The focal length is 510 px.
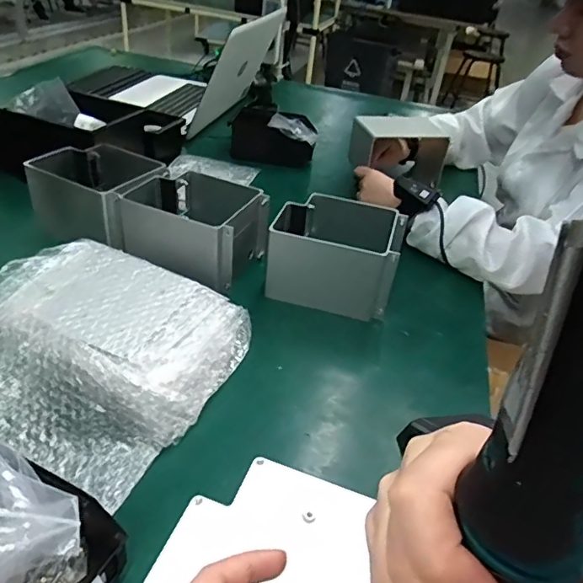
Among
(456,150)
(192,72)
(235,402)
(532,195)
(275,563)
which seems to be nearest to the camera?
(275,563)

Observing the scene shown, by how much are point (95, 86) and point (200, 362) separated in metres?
1.26

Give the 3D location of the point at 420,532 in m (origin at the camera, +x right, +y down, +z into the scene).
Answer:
(0.037, 0.068, 0.144)

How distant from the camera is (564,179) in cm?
80.1

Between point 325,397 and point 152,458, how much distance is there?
189 millimetres

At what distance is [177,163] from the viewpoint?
0.96 m

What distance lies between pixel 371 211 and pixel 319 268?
134 mm

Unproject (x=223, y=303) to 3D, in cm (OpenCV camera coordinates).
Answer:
(-7.3, 1.3, 54.6)

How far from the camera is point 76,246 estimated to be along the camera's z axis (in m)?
0.59

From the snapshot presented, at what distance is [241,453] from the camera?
1.587 feet

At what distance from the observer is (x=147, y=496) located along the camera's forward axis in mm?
440

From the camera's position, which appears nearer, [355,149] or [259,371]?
[259,371]

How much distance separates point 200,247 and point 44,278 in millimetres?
183

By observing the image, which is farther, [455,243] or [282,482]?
[455,243]

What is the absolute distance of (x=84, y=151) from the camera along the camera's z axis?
76.8cm

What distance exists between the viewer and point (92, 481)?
438 mm

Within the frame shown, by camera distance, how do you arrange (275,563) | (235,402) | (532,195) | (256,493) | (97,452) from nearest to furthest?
(275,563), (256,493), (97,452), (235,402), (532,195)

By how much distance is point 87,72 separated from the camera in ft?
4.87

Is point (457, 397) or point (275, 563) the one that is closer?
point (275, 563)

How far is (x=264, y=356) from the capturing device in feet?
1.92

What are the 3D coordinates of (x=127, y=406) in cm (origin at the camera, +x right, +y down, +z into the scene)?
(-14.8, 10.4, 46.1)

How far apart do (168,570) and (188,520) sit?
0.104 ft

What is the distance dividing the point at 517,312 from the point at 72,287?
2.349ft
